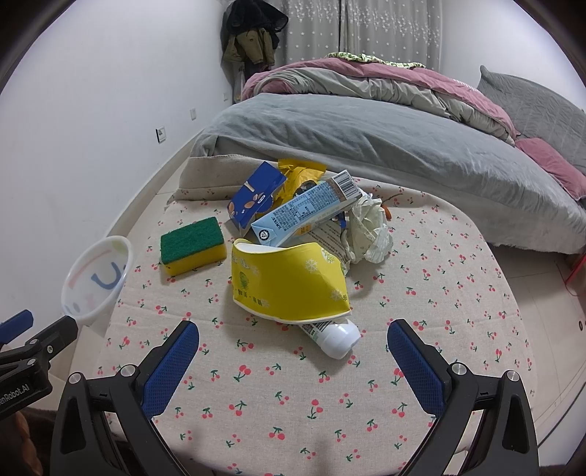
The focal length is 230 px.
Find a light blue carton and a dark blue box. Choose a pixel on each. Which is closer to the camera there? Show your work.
Light blue carton: at (303, 214), depth ≈ 21.7 cm
Dark blue box: at (256, 197), depth ≈ 29.5 cm
Depths: 21.7 < 29.5
Closer to the camera: light blue carton
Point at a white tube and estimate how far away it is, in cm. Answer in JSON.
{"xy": [335, 338], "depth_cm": 18.0}
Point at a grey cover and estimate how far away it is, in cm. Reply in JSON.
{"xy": [385, 135], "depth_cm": 35.8}
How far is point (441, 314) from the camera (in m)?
0.222
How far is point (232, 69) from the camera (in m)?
1.946
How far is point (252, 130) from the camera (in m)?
0.328
